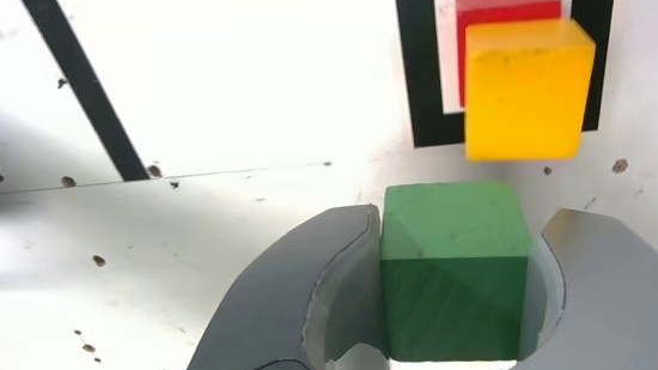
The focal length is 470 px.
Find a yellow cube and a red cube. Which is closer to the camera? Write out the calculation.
Yellow cube: pixel (528, 67), depth ≈ 15.4 cm
Red cube: pixel (532, 1), depth ≈ 18.1 cm
Compare the depths: 15.4 < 18.1
Closer to the camera: yellow cube
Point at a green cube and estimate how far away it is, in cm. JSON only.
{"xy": [432, 303], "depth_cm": 11.6}
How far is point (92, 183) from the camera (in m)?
0.304
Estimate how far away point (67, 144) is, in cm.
28.8
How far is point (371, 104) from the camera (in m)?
0.251
